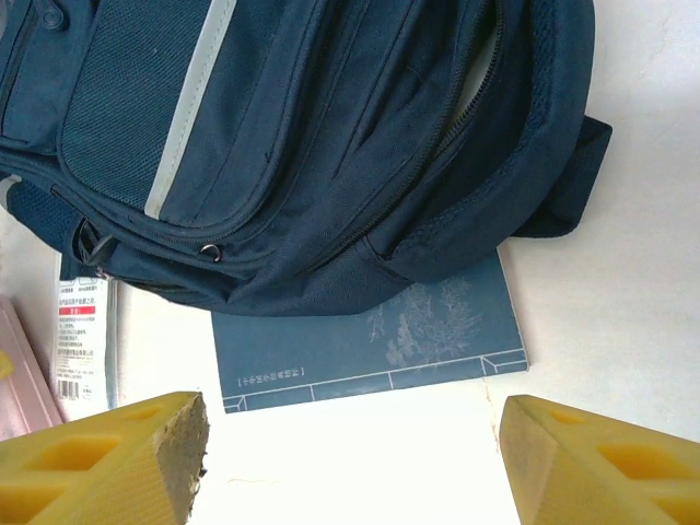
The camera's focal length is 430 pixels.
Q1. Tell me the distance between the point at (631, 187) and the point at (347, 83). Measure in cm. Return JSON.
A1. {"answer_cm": 14.1}

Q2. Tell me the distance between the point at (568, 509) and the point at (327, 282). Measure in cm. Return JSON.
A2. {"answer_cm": 15.0}

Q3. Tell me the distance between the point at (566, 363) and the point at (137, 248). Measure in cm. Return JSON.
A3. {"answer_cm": 24.5}

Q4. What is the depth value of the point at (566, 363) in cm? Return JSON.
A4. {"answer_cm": 20.1}

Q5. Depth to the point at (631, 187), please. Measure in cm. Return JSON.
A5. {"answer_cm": 20.0}

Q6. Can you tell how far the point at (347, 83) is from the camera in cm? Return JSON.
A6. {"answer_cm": 18.3}

